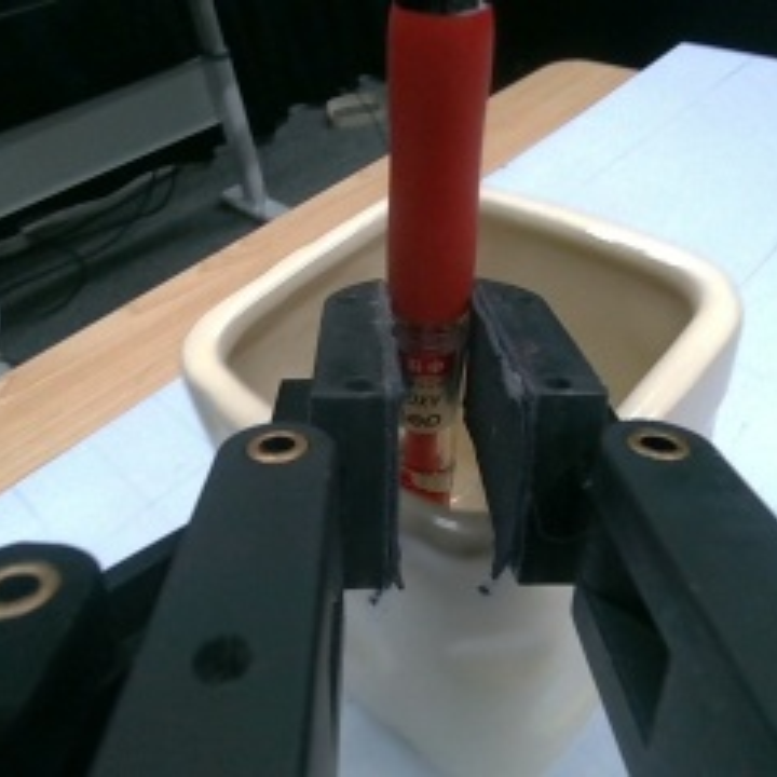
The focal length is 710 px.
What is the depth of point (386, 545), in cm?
8.4
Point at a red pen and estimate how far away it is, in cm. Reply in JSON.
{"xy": [435, 30], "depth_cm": 8.2}
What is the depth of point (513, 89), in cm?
50.8
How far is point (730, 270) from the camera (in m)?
0.300
